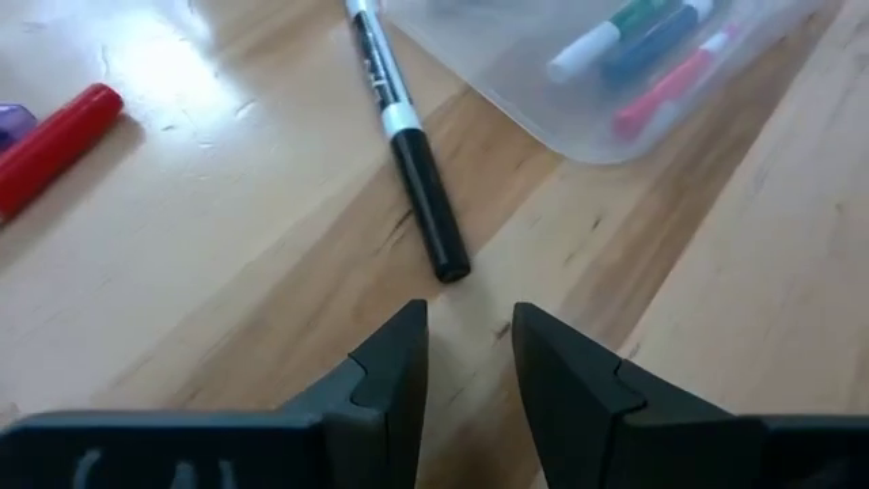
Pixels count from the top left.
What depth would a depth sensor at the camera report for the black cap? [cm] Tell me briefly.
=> 13.4 centimeters or so.
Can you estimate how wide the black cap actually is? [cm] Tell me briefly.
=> Just about 1.1 centimeters.
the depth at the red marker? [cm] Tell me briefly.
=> Somewhere near 12.8 centimeters.
